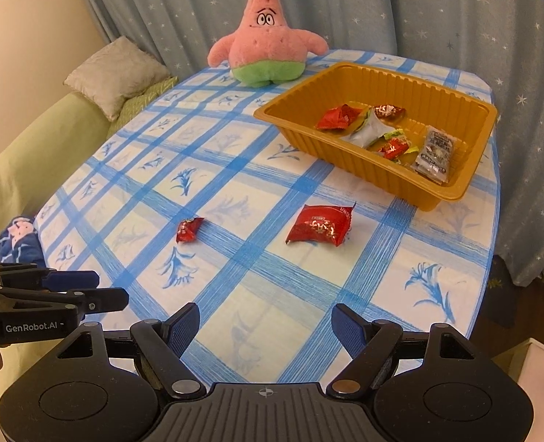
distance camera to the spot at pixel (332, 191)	0.314 meters
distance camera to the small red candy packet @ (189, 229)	0.307 meters
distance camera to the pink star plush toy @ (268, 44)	0.459 meters
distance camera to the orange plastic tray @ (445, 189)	0.200 meters
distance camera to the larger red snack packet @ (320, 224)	0.251 meters
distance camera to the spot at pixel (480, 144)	0.221 meters
